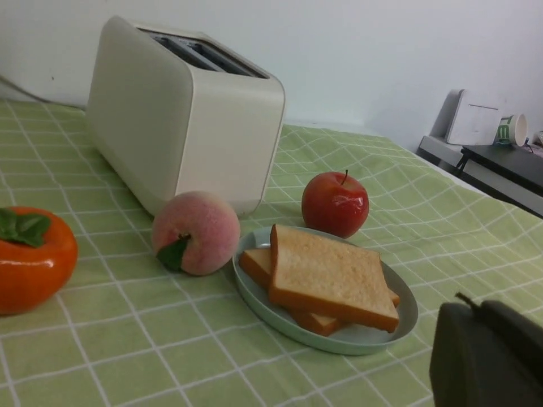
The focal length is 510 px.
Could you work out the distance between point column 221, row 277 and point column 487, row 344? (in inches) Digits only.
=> 14.8
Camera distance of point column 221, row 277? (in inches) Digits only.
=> 18.1
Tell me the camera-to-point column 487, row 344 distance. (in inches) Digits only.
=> 3.8
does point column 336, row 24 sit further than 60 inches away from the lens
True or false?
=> False
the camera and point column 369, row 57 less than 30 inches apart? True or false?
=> False
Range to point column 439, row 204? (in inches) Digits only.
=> 31.4
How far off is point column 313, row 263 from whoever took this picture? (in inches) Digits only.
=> 18.2
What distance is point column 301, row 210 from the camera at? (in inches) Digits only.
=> 25.7
